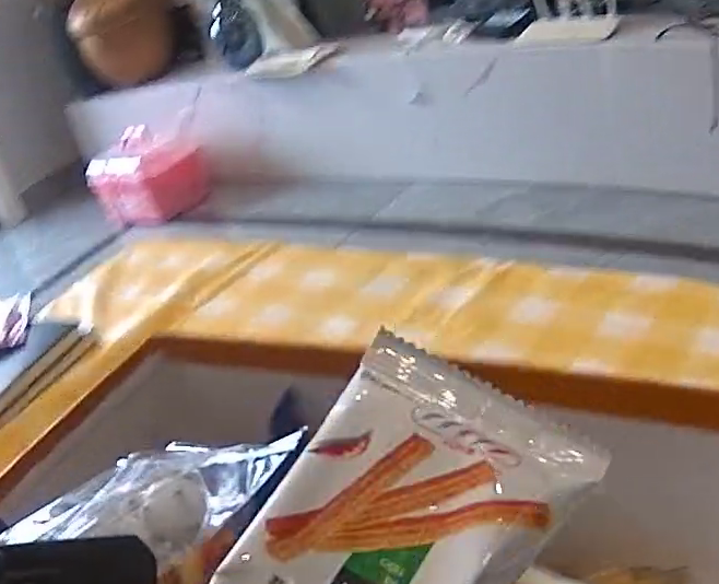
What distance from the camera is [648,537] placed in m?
0.275

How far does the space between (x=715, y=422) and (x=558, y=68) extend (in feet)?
4.519

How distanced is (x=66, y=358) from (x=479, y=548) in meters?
0.531

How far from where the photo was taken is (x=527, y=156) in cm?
164.8

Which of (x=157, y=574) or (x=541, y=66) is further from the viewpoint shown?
(x=541, y=66)

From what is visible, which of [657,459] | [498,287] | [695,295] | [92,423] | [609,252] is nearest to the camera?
[657,459]

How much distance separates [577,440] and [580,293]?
380 millimetres

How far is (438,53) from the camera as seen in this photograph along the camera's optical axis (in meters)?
1.638

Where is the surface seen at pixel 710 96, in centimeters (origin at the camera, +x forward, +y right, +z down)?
(135.7, 62.6, -36.8)

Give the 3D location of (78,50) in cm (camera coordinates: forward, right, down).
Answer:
(232.2, -83.5, -75.5)

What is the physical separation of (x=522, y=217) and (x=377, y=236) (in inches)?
11.59

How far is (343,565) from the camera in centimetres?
13.7

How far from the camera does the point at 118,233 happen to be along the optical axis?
212.5cm

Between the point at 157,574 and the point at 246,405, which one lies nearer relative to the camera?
the point at 157,574

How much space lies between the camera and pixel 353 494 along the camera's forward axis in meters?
0.146

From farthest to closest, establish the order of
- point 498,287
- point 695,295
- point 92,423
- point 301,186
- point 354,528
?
point 301,186, point 498,287, point 695,295, point 92,423, point 354,528

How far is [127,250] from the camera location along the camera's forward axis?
0.801m

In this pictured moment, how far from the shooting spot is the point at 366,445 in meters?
0.154

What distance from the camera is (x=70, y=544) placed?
0.162m

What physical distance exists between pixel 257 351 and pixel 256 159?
1.796 metres

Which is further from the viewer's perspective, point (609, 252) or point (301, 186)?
point (301, 186)

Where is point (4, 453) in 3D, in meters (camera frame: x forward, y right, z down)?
(0.519, -0.243, 0.105)

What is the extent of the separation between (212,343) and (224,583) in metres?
0.220
